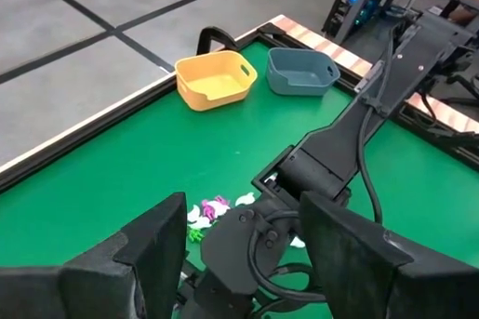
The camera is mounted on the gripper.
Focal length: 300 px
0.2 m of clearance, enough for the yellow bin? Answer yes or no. yes
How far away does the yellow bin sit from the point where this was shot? 0.675 m
